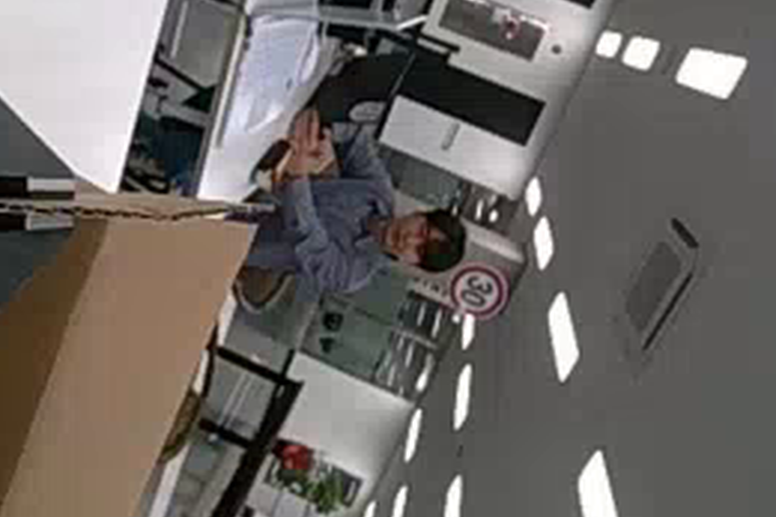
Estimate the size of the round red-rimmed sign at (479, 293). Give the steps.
True size ≈ 43.2 cm
Edges: (479, 264), (479, 318)
Size in the image = 318 − 264 = 54 px
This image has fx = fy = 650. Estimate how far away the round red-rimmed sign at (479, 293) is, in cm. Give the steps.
Distance from the camera = focal length × true size ÷ size in the image = 650 × 43.2 ÷ 54 = 520.0 cm
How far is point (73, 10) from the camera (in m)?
0.416
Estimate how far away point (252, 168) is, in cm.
139.8
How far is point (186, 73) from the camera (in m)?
2.460
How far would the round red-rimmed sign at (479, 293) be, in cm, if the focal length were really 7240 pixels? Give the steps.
Distance from the camera = focal length × true size ÷ size in the image = 7240 × 43.2 ÷ 54 = 5792.0 cm
